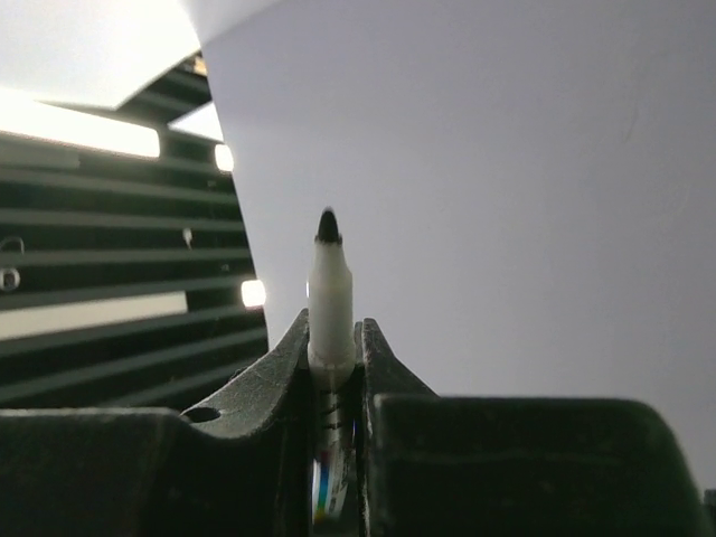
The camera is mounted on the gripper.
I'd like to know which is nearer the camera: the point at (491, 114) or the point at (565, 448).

the point at (565, 448)

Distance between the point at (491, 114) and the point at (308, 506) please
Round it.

28 in

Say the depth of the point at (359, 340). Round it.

5 in

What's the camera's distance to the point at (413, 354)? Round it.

33 in

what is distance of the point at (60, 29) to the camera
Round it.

32 in

